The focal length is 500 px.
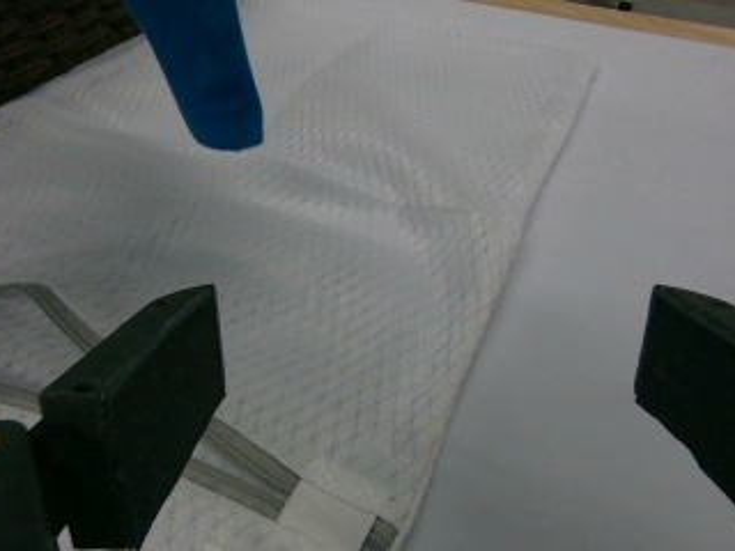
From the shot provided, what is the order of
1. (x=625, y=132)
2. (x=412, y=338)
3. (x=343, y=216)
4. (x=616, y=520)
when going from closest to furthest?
(x=616, y=520) < (x=412, y=338) < (x=343, y=216) < (x=625, y=132)

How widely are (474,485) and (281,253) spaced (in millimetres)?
115

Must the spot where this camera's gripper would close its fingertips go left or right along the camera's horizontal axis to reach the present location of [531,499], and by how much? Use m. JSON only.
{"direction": "right", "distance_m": 0.034}

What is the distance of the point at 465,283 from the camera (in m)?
0.193

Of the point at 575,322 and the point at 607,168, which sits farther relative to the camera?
the point at 607,168

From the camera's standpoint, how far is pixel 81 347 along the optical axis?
0.176 m

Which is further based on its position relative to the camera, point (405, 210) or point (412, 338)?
point (405, 210)

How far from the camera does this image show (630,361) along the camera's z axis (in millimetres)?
169

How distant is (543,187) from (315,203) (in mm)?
107

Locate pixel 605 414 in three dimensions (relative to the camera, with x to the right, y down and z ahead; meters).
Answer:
(0.076, 0.044, 0.156)

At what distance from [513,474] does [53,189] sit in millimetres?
233

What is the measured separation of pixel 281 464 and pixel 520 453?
0.072 meters

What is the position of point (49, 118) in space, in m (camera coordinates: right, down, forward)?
(-0.173, -0.086, 0.277)

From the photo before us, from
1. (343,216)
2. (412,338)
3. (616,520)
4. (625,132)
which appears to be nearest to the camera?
(616,520)

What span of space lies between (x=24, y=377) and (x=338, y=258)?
0.116m

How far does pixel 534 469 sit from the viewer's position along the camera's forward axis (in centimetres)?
14.6

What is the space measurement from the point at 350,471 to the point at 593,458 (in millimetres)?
73

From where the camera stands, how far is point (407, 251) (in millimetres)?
205

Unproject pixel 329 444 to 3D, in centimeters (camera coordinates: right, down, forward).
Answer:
(-1.1, 5.1, 15.2)

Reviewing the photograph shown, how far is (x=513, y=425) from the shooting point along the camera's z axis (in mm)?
155

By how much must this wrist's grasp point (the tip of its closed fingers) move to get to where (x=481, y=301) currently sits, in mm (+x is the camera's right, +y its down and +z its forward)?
(30, 4, 75)

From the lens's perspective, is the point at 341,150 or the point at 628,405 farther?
the point at 341,150

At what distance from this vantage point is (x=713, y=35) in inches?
15.05

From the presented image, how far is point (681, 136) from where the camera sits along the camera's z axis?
0.258 meters

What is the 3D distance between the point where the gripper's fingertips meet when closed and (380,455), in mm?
61

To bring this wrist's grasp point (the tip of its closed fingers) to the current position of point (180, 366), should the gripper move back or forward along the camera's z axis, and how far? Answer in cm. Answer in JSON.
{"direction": "back", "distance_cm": 3.2}

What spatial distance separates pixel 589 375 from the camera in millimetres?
166
